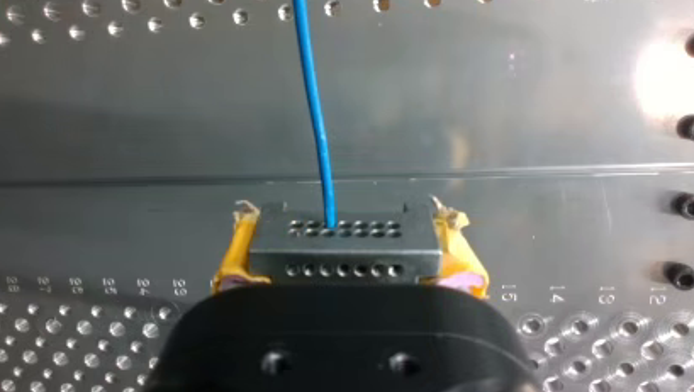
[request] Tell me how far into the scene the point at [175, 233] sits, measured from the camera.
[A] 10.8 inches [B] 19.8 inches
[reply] A
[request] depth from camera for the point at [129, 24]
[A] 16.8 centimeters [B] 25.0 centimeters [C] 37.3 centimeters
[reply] B
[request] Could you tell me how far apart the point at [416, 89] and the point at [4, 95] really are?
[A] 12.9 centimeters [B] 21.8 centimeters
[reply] B
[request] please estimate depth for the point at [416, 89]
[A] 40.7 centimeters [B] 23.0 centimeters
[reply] B
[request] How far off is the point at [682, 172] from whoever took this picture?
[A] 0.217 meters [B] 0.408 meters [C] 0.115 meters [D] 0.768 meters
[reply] A
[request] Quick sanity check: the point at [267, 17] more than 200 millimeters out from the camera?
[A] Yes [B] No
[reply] A
